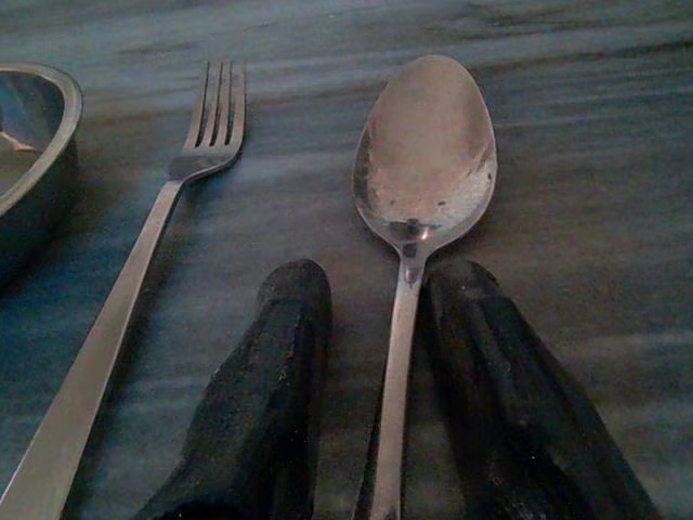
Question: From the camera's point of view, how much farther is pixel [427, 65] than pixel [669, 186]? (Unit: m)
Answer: 0.027 metres.

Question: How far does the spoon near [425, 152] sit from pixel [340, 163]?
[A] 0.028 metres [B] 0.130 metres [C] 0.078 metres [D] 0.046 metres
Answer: [A]

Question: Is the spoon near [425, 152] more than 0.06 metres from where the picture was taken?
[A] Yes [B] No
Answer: [A]

